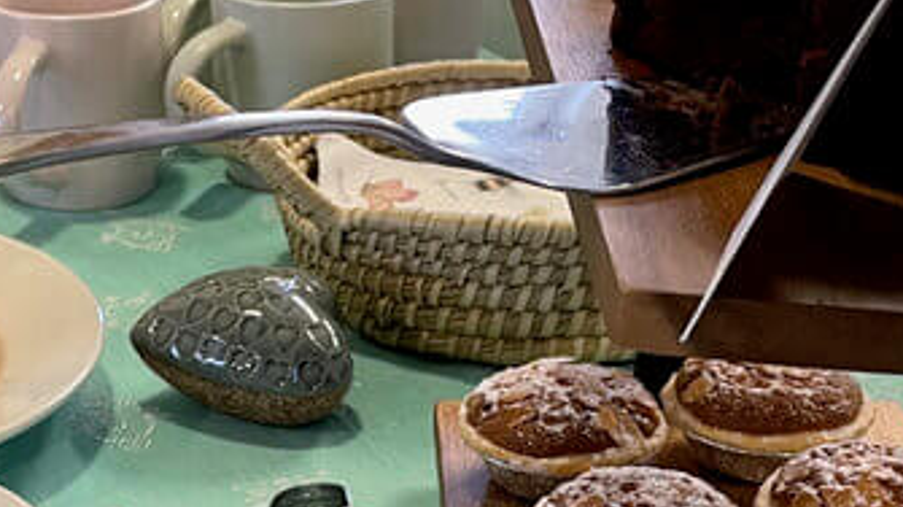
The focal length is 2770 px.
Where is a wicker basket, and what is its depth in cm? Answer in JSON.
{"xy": [424, 249], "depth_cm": 115.3}
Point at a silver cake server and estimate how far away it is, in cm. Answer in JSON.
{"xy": [432, 128], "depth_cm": 75.4}
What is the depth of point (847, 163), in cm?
69.9
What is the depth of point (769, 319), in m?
0.659
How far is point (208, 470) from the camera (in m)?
1.134
